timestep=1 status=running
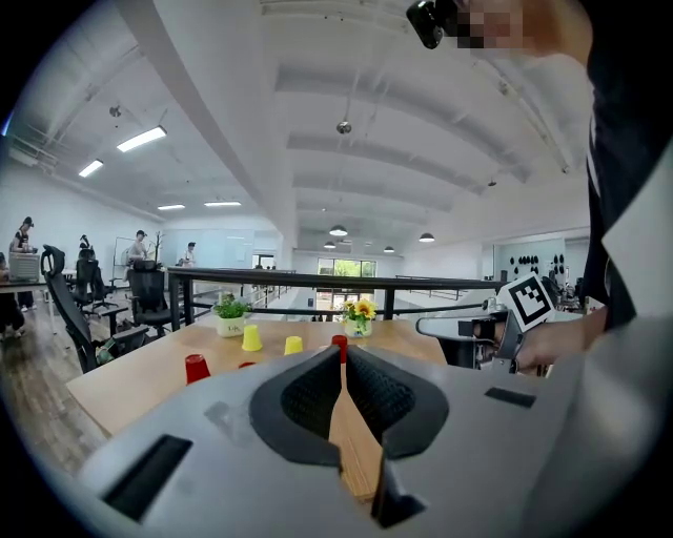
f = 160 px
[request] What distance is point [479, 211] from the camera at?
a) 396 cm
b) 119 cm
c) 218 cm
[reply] a
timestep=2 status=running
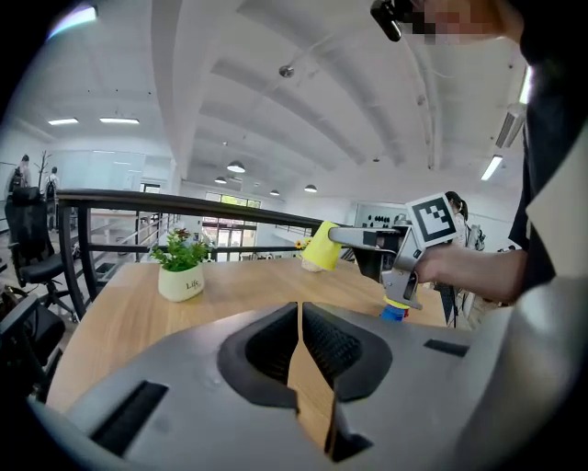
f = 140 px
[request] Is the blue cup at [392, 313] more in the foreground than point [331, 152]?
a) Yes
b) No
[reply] a
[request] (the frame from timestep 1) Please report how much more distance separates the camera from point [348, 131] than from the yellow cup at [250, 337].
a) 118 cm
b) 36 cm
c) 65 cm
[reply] a
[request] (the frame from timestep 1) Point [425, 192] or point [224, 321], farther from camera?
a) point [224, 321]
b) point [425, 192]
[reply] b
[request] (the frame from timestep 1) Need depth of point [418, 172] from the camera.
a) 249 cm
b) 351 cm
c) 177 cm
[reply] b
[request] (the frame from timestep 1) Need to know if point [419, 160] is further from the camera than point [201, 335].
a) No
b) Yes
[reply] b
